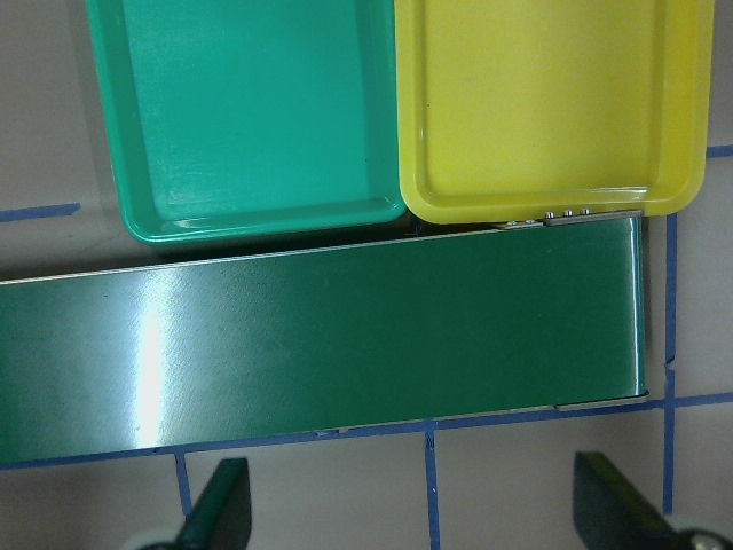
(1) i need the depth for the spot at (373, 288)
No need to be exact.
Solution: It's 42 centimeters away.
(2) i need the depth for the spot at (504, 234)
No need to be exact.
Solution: It's 42 centimeters away.
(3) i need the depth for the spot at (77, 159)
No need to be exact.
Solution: It's 47 centimeters away.
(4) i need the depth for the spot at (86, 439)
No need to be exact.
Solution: It's 44 centimeters away.
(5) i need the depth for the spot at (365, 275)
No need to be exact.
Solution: It's 42 centimeters away.
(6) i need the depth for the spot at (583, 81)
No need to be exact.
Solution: It's 47 centimeters away.
